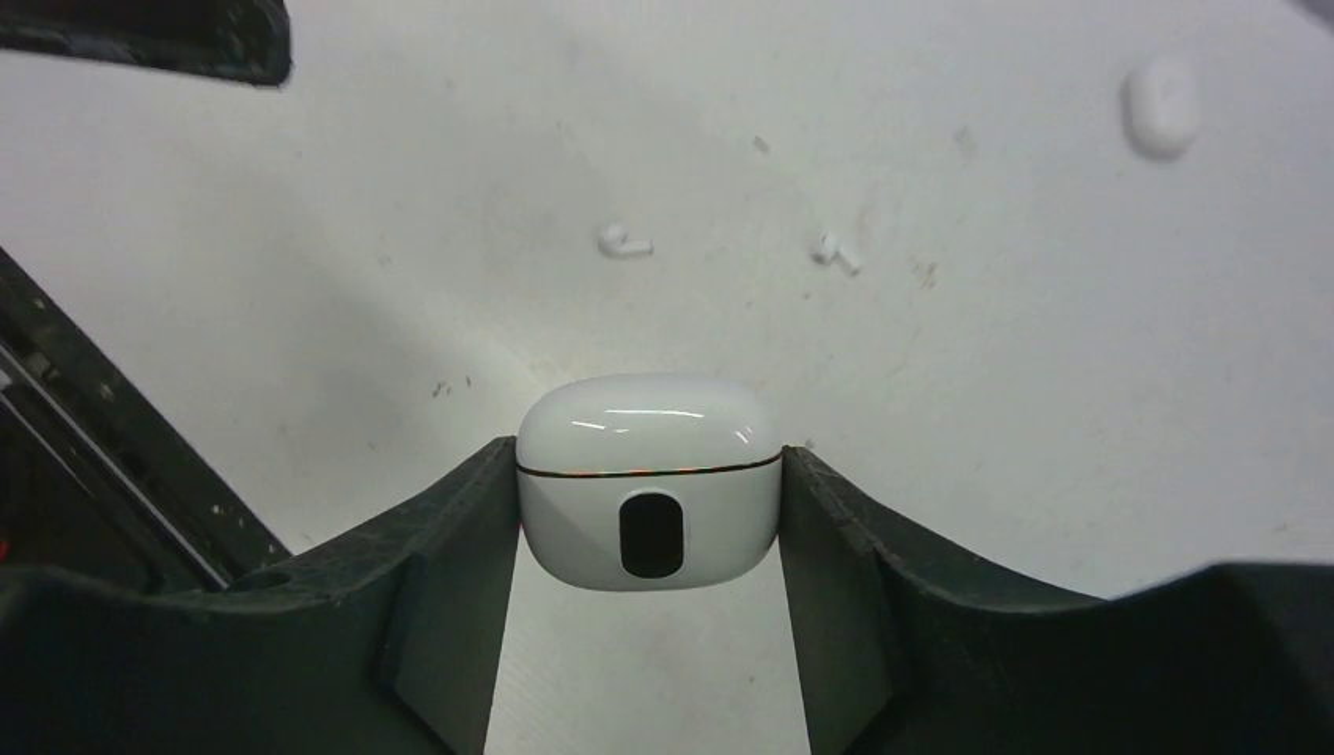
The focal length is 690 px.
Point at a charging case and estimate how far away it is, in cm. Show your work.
Location: (650, 449)
Edges: (518, 482), (779, 482)
Span in the image = 779 - 518 = 261 px
Physical span ~ 5.1 cm
Distance from the camera = focal length * physical span / span in the image = 690 * 5.1 / 261 = 13.5 cm
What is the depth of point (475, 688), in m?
0.11
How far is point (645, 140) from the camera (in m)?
0.41
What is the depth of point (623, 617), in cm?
34.2
